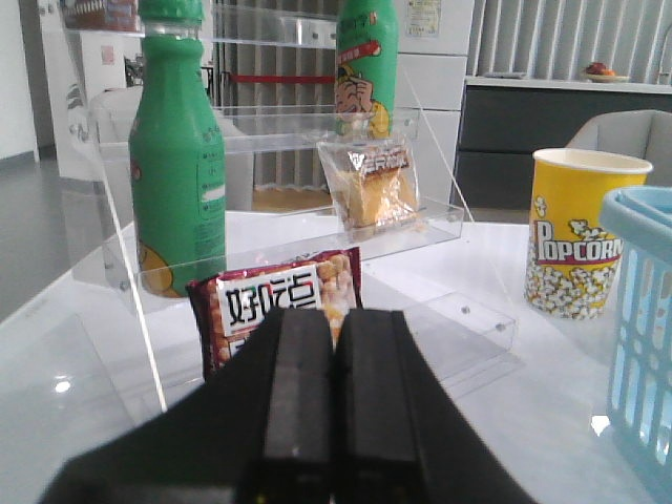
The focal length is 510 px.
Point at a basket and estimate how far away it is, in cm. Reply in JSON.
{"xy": [635, 214], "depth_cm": 33.0}
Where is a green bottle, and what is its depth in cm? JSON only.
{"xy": [175, 142], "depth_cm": 34.9}
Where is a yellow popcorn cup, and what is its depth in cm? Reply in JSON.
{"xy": [572, 254], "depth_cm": 56.6}
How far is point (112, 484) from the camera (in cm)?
5.9
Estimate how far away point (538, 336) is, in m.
0.557
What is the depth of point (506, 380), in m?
0.476
